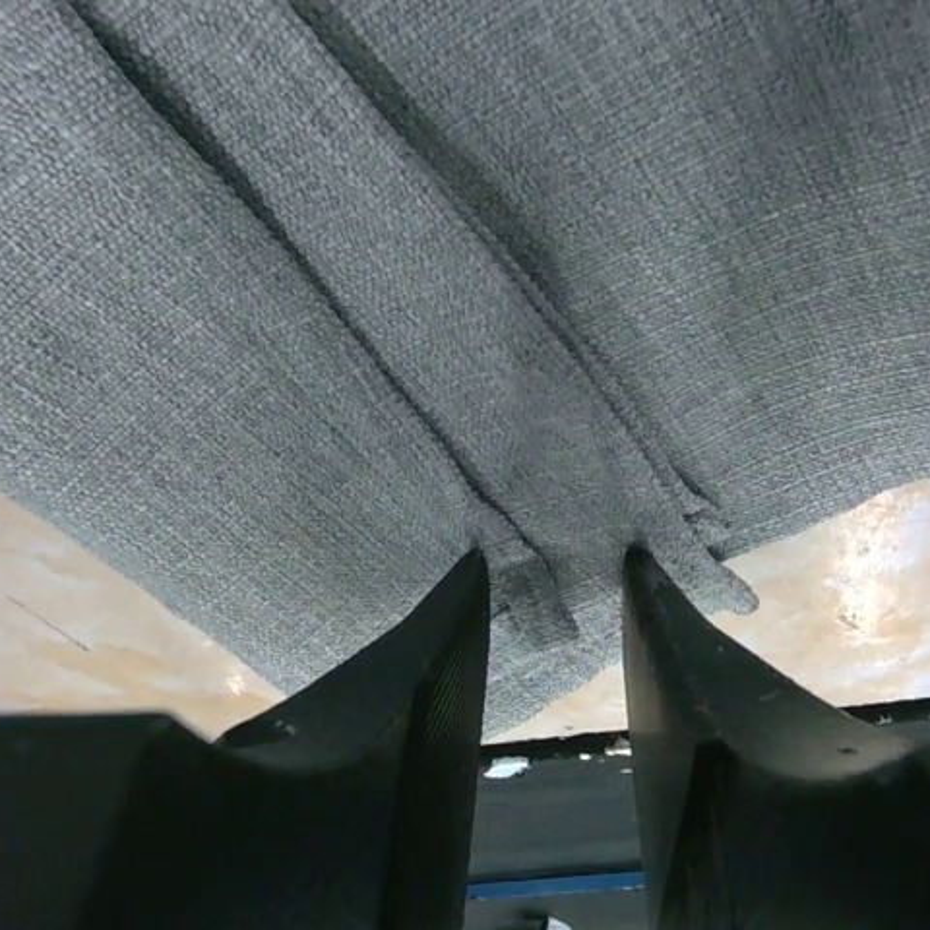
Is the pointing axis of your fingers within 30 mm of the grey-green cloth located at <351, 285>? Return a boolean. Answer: False
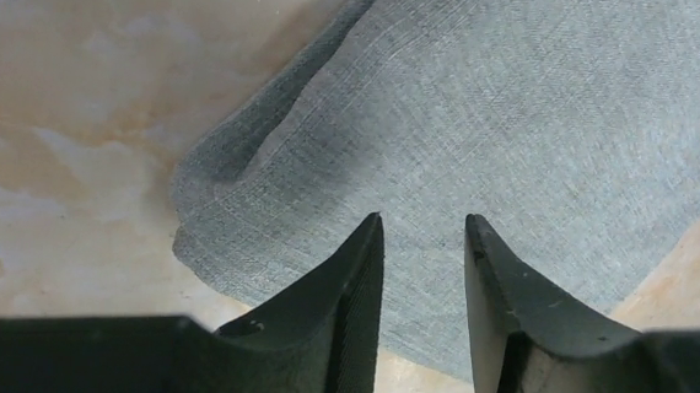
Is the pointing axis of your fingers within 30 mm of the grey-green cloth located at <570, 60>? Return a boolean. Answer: False
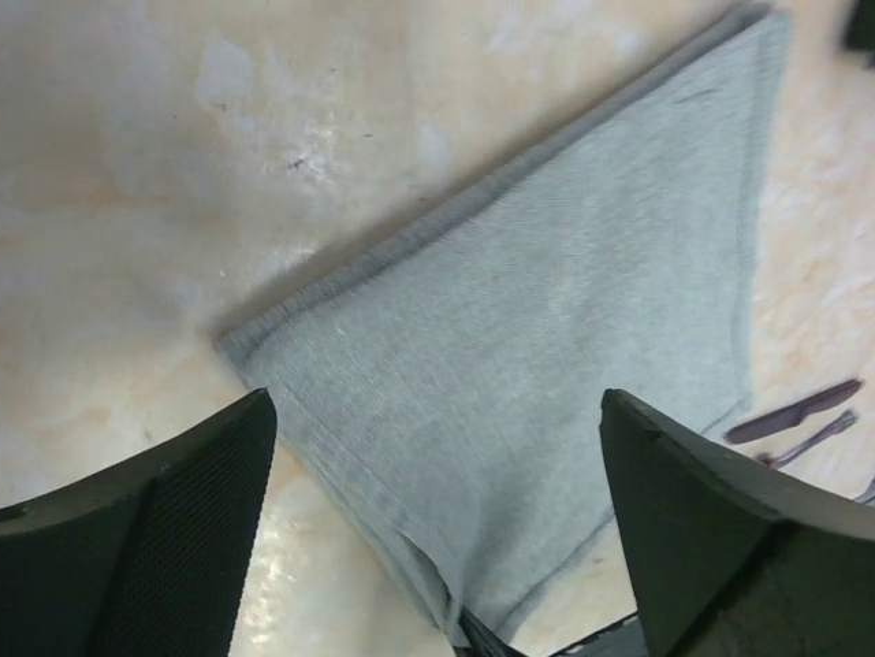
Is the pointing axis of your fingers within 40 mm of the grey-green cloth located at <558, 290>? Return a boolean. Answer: False
